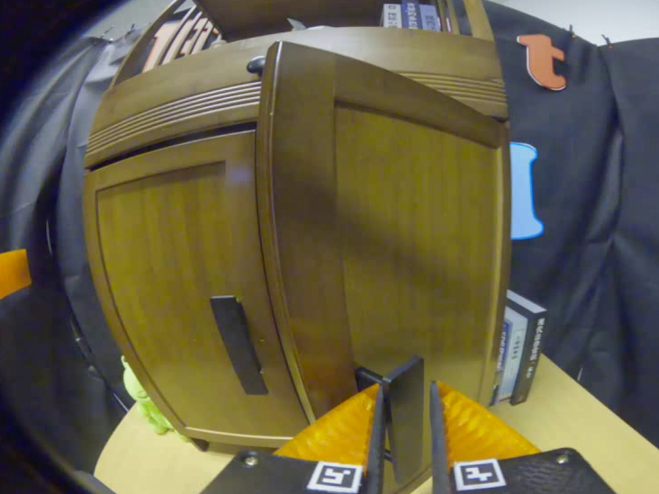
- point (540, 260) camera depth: 59 centimetres
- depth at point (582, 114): 50 centimetres
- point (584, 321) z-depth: 55 centimetres
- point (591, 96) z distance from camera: 47 centimetres
